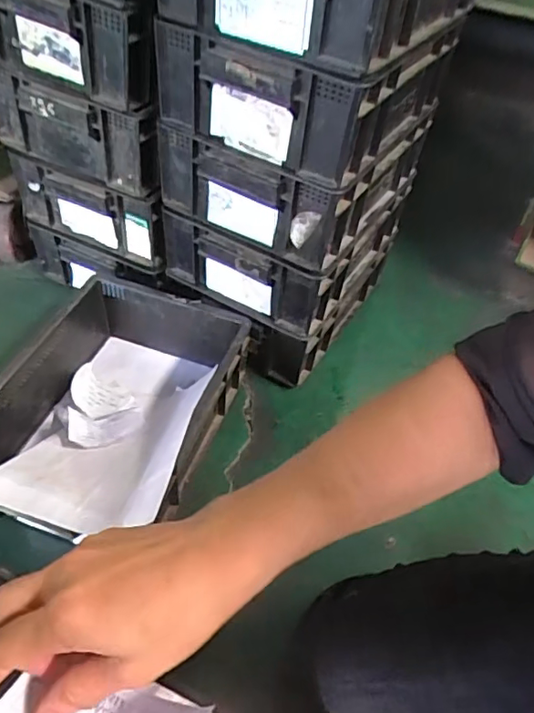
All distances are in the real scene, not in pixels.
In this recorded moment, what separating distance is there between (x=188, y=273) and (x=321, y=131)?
31.7 centimetres

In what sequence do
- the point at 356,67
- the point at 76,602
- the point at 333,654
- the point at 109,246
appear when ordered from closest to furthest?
the point at 76,602 → the point at 333,654 → the point at 356,67 → the point at 109,246

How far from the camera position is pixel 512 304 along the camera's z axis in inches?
41.39

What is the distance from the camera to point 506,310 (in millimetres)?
1053

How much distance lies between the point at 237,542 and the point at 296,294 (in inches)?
19.12

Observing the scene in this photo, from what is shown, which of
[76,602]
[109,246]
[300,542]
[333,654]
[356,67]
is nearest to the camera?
[76,602]

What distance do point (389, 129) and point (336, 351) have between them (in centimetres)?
35.1

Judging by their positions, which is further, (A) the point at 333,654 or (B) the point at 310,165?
(B) the point at 310,165

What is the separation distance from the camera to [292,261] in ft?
2.210

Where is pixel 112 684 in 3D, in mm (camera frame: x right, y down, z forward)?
(-68, 144, 243)

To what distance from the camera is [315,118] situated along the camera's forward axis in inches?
21.55

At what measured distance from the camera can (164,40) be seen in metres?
0.579

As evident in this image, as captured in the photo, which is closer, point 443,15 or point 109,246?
point 443,15

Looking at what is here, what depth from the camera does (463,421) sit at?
0.319 m

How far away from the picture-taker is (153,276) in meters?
0.832

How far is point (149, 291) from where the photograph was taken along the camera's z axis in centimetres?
78.6

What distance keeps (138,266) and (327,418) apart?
1.185 ft

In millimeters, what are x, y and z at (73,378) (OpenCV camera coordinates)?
(-271, 31, 770)

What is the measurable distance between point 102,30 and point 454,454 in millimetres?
575

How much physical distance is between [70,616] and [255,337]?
1.894ft

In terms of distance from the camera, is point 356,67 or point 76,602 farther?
point 356,67

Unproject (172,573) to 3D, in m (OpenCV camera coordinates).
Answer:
(-0.042, 0.096, 0.244)

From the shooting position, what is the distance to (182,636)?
238 millimetres
